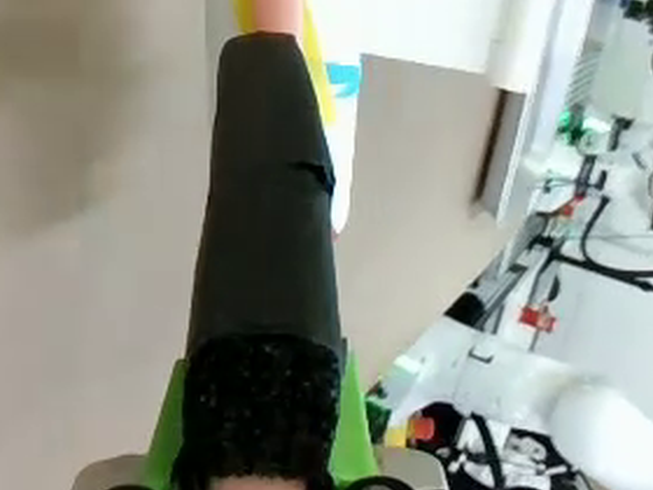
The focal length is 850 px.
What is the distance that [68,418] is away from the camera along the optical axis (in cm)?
33.3

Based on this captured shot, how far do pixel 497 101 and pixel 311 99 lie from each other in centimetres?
71.2

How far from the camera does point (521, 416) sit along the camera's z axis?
1163mm

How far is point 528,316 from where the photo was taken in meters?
2.470

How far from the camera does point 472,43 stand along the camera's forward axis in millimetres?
441

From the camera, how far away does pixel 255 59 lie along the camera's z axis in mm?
163

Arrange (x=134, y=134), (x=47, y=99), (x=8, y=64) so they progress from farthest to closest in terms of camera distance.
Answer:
(x=134, y=134), (x=47, y=99), (x=8, y=64)

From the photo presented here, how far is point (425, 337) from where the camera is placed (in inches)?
47.20

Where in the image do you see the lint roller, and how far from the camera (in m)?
[267, 3], 0.175 m

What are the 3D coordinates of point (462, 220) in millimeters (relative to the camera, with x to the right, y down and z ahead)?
(141, -23, 863)

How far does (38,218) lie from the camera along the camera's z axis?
10.63 inches

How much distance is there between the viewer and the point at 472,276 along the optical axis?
1.021m

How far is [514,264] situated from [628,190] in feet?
1.359

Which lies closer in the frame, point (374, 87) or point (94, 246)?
point (94, 246)

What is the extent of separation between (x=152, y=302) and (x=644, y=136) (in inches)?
124.77

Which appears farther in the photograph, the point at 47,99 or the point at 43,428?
the point at 43,428

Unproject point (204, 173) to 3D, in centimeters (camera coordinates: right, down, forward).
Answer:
(-5.2, -3.0, 36.0)

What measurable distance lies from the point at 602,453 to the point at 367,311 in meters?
0.571
